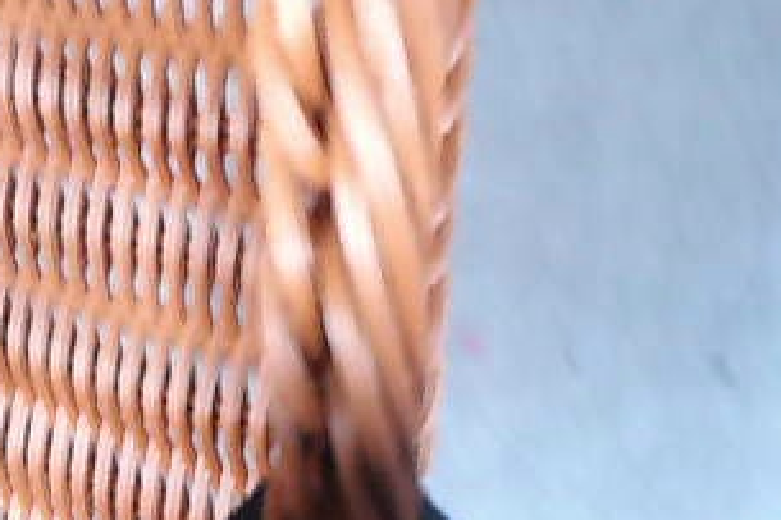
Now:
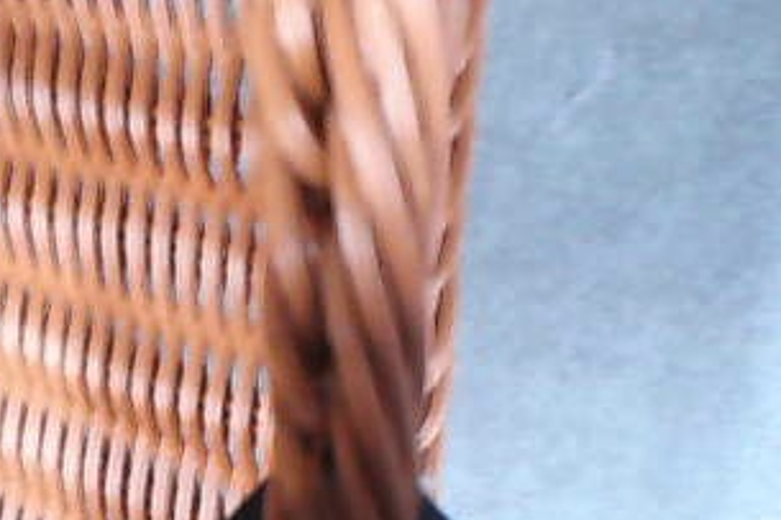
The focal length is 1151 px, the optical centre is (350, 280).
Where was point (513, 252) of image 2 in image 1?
out of view
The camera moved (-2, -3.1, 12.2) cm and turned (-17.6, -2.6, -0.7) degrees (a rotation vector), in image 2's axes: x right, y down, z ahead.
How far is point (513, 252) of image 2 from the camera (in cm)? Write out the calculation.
Match in image 1: out of view, so can't triangulate
Estimated depth ≈ 30.4 cm
